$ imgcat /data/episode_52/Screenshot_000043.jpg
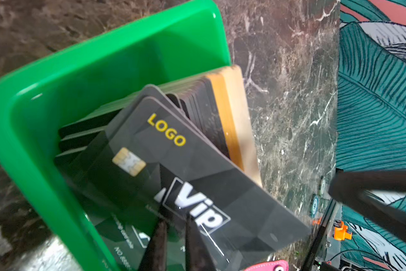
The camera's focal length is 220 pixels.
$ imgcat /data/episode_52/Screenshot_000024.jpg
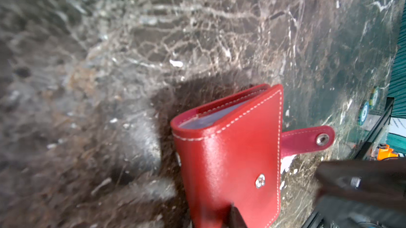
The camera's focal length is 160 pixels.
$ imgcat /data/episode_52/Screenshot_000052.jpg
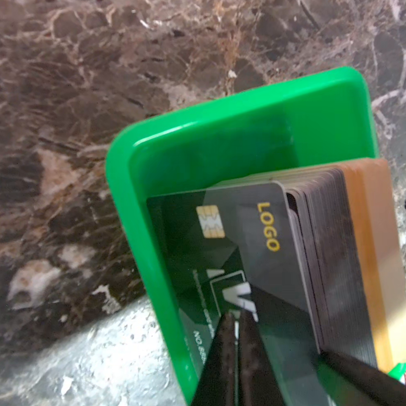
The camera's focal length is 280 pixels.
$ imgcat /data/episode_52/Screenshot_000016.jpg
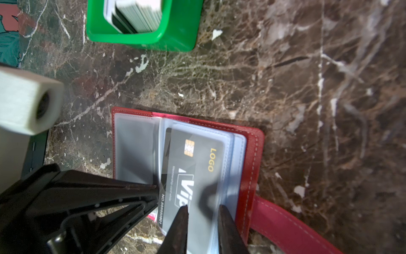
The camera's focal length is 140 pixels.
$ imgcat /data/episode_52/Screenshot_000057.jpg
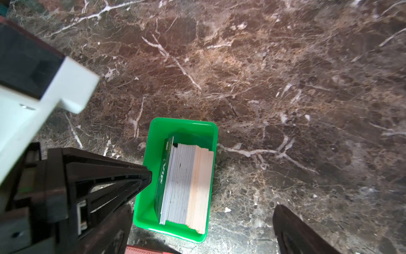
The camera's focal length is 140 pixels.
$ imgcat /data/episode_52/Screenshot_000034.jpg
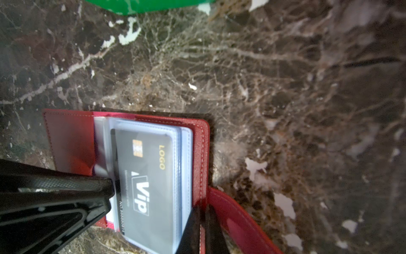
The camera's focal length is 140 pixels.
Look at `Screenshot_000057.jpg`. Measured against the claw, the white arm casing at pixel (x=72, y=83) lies left.
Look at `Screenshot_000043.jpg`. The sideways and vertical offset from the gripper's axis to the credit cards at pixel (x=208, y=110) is 2 centimetres to the right and 5 centimetres up.
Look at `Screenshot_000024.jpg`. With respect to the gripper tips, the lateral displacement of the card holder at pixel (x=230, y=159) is 1 centimetre to the right.
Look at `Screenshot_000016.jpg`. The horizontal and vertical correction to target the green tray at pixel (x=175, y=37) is 2 centimetres to the left and 10 centimetres up.
